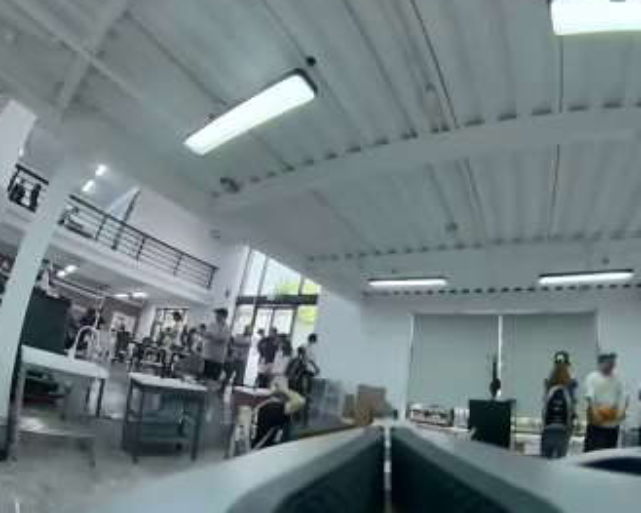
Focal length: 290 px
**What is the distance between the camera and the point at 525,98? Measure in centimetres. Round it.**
145 cm.

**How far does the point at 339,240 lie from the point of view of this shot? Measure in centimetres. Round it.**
Maybe 399 cm.

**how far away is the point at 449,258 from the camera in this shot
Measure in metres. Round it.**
3.52 m from the camera.

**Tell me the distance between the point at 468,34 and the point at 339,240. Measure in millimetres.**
They're about 2957 mm apart.

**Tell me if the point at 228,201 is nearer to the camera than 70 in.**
No.

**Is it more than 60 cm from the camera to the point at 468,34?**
Yes.

